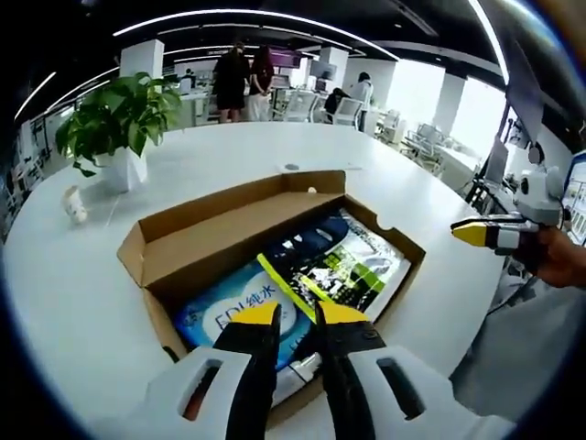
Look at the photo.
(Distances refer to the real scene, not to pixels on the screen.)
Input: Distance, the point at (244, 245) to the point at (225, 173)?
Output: Just about 33.9 centimeters.
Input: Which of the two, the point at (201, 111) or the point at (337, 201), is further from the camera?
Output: The point at (201, 111), I'd say.
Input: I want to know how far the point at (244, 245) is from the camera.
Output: 20.4 centimeters.
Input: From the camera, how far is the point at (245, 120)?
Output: Looks like 253.3 centimeters.
